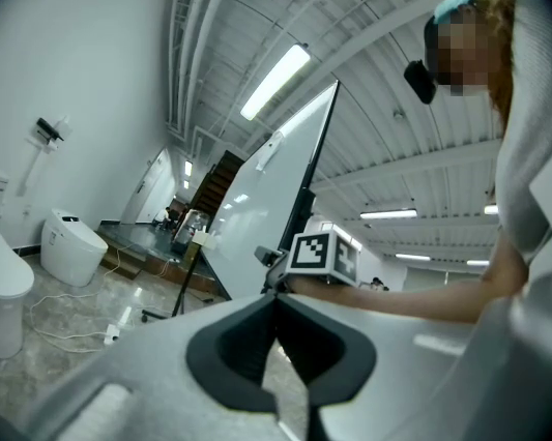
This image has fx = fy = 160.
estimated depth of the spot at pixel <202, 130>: 233 cm
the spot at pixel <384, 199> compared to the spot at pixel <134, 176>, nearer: the spot at pixel <134, 176>
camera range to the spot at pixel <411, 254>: 381 cm
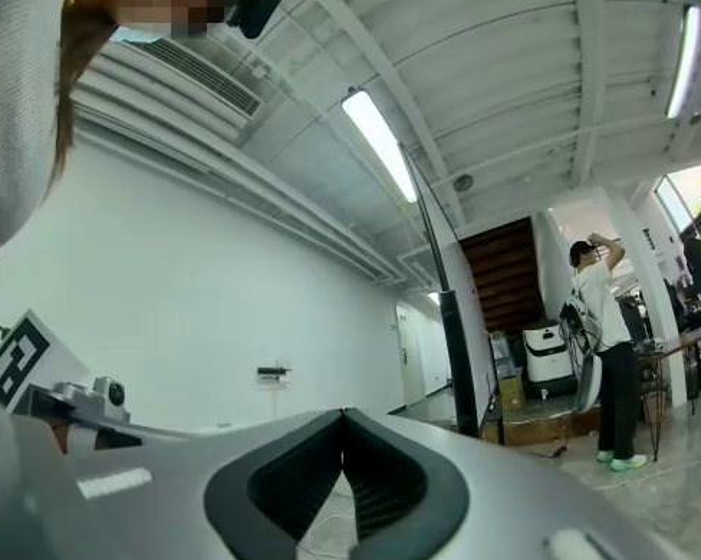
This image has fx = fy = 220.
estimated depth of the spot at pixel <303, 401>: 169 cm
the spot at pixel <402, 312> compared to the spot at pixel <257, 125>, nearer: the spot at pixel <257, 125>
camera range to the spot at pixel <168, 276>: 119 cm
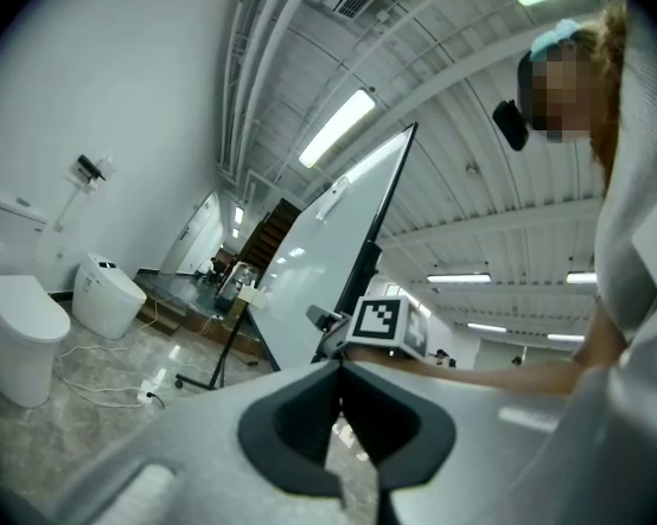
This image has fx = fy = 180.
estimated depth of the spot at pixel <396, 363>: 16 cm
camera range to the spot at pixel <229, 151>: 242 cm
